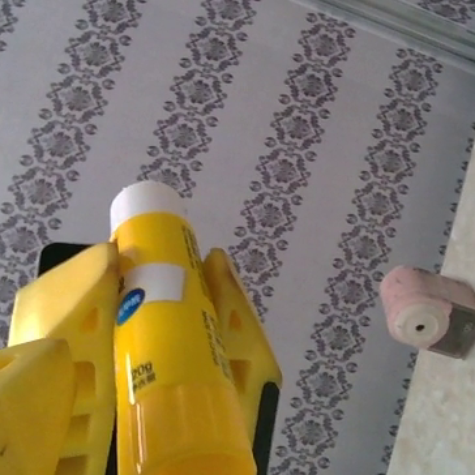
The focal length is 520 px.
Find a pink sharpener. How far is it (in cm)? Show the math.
Position in the image: (429, 311)
Endpoints: (421, 349), (442, 275)
Size in pixels = sqrt((442 - 421)**2 + (349 - 275)**2) = 77 px
Physical size ~ 7.6 cm
Distance = focal length * physical size / size in pixels = 520 * 7.6 / 77 = 51.3 cm
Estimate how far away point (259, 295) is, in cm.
63.9
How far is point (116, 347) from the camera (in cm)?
11.4
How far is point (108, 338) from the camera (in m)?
0.121
